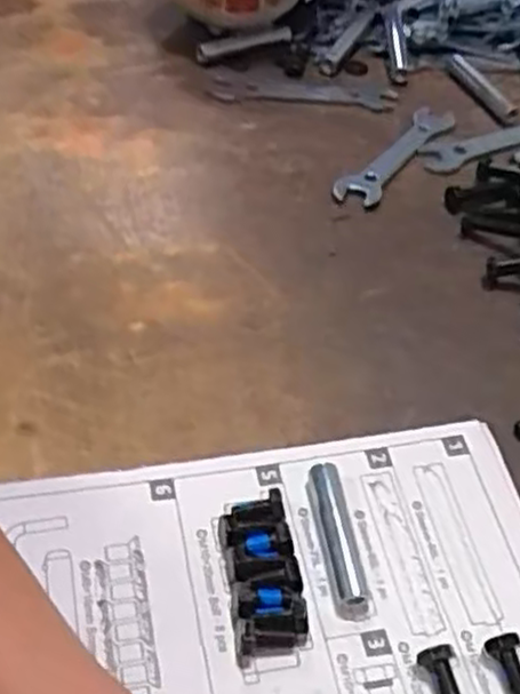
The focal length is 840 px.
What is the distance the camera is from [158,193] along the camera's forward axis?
62.5 cm

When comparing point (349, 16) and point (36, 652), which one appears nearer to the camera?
point (36, 652)

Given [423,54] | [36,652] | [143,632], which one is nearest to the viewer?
[36,652]

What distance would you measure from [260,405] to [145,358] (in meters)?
0.078

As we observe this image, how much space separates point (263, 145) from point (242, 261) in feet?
0.434

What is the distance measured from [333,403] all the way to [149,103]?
0.331 meters

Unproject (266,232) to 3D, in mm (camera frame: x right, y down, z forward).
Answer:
(5, -79, 608)

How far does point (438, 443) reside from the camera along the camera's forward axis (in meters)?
0.447

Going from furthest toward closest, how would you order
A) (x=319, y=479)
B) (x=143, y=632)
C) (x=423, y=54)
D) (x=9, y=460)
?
1. (x=423, y=54)
2. (x=9, y=460)
3. (x=319, y=479)
4. (x=143, y=632)

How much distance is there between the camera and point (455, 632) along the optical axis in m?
0.374

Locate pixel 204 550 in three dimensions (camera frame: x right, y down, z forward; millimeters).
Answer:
(-27, 99, 398)

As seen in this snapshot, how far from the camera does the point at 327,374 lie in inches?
20.53

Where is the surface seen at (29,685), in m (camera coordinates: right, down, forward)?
(-0.075, 0.110, 0.259)

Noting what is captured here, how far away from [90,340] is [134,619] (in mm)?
205

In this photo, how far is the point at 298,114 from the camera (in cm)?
71.4

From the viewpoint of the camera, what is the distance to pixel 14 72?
71.6cm

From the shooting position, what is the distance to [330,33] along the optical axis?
0.794 meters

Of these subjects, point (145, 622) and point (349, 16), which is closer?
point (145, 622)

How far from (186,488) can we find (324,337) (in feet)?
0.534

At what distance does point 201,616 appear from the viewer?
1.221 feet

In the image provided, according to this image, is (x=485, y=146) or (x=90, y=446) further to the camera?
(x=485, y=146)

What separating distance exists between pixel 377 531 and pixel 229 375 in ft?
0.481

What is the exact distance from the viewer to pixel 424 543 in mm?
406
